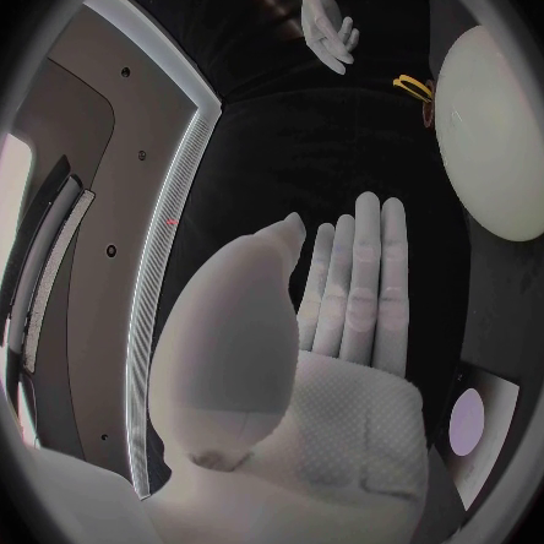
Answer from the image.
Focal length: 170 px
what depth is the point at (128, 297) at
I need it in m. 1.087
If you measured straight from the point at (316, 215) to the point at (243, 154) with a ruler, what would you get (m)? 0.693
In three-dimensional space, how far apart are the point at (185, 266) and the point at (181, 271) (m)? 0.056
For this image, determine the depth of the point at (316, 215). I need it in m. 0.692
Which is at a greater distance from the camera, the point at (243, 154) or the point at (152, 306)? point at (152, 306)
